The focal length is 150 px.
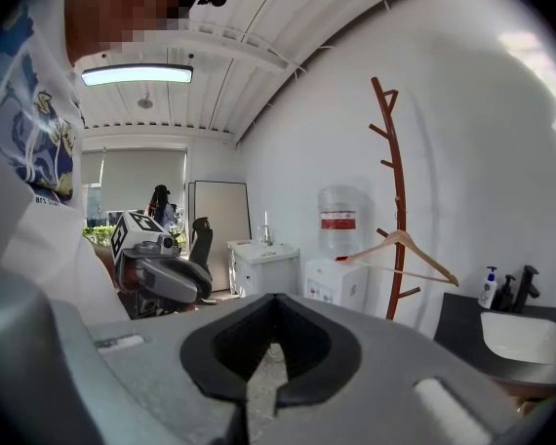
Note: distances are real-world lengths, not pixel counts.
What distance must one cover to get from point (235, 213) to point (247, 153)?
1123mm

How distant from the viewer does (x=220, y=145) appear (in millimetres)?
2712

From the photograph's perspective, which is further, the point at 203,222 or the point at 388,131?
the point at 203,222

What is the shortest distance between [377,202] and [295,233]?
2.715ft

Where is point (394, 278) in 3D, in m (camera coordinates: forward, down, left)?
(0.452, 0.211, -0.436)

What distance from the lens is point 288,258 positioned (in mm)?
1346

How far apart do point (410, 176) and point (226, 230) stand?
2.32 meters

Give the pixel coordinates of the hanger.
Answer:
(403,254)

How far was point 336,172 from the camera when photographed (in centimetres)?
101.3

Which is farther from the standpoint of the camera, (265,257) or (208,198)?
(208,198)

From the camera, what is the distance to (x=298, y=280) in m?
1.40

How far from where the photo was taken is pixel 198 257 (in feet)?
4.88

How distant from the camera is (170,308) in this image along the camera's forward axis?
152 mm

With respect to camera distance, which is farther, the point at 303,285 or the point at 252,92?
the point at 252,92

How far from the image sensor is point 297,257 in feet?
4.59

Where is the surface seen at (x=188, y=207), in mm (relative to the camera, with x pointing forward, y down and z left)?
(2343, -262, 1564)

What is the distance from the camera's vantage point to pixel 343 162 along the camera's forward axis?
94.9 centimetres

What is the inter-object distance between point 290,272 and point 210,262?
137.4 cm
